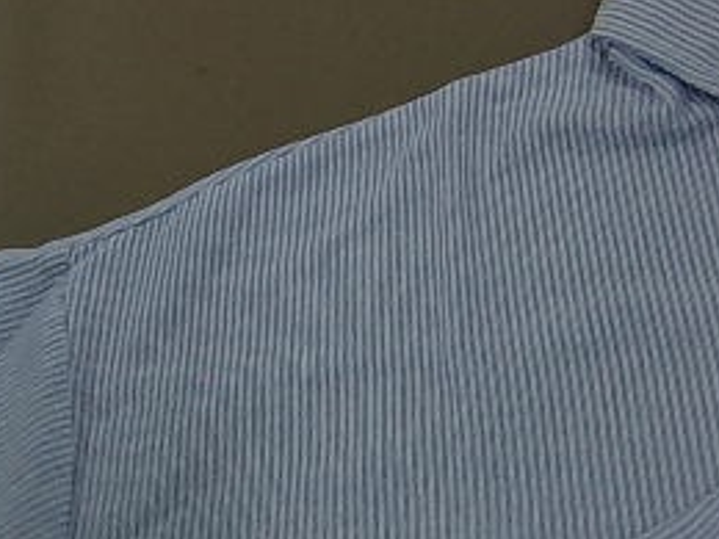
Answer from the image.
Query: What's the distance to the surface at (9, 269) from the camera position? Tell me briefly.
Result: In camera coordinates, the surface at (9, 269) has a depth of 39.3cm.
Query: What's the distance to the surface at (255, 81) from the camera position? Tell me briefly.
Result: In camera coordinates, the surface at (255, 81) has a depth of 42.5cm.
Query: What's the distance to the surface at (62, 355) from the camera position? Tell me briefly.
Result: In camera coordinates, the surface at (62, 355) has a depth of 37.3cm.
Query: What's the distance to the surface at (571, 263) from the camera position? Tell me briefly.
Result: In camera coordinates, the surface at (571, 263) has a depth of 35.1cm.
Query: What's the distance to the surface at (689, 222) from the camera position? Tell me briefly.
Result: In camera coordinates, the surface at (689, 222) has a depth of 35.0cm.
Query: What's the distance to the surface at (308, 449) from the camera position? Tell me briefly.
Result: In camera coordinates, the surface at (308, 449) has a depth of 33.8cm.
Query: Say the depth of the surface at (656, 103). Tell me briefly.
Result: Relative to the camera, the surface at (656, 103) sits at a depth of 36.9cm.
